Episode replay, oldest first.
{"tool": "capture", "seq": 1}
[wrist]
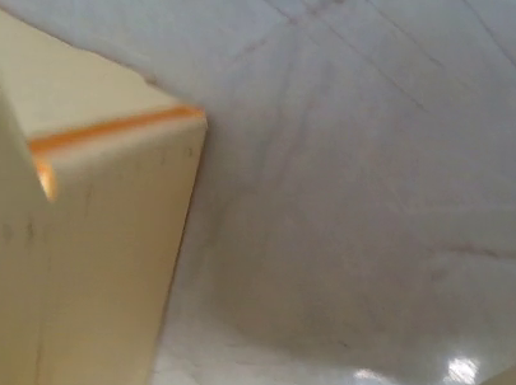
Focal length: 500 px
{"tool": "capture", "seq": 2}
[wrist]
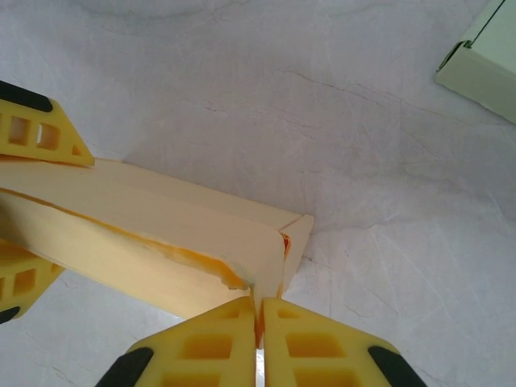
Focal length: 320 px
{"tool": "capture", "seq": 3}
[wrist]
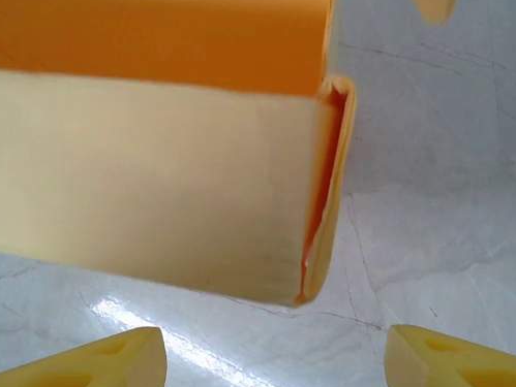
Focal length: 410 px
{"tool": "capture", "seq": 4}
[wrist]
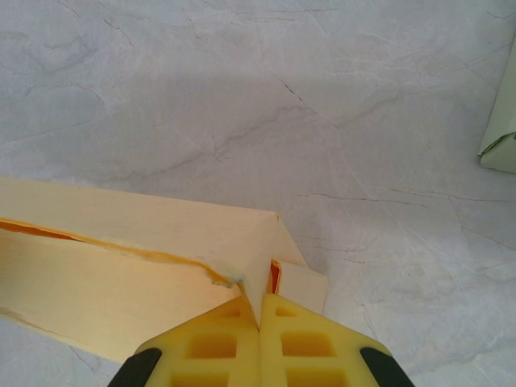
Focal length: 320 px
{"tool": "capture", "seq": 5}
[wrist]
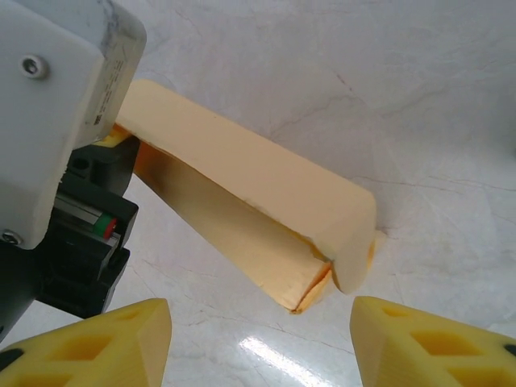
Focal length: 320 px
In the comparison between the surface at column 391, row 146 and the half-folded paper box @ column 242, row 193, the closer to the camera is the half-folded paper box @ column 242, row 193.
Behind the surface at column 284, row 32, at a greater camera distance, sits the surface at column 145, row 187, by 57 mm.
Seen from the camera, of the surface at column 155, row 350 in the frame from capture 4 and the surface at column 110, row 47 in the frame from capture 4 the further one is the surface at column 110, row 47 in the frame from capture 4.
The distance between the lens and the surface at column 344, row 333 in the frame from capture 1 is 93 mm.
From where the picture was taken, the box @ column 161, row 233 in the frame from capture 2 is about 107 mm away.
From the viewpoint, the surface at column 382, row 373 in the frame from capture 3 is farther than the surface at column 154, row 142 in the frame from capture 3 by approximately 100 mm.
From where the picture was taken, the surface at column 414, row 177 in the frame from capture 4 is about 179 mm away.
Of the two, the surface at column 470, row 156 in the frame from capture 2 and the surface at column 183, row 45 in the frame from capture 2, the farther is the surface at column 183, row 45 in the frame from capture 2.
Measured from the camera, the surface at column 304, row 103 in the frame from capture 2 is 214 mm away.
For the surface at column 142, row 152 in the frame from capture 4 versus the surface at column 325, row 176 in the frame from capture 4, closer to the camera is the surface at column 325, row 176 in the frame from capture 4.
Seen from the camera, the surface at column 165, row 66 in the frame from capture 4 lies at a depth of 252 mm.
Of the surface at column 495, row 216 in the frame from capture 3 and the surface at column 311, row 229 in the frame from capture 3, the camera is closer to the surface at column 311, row 229 in the frame from capture 3.
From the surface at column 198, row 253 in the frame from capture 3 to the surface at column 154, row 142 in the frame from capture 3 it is 22 mm.
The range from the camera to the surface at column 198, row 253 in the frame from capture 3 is 76 mm.
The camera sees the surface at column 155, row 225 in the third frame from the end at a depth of 76 mm.
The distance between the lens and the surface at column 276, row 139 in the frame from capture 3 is 68 mm.
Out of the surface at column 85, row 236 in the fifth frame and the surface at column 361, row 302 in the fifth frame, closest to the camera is the surface at column 361, row 302 in the fifth frame.
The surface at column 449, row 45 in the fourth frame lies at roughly 184 mm from the camera.
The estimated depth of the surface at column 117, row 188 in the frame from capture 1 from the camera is 92 mm.
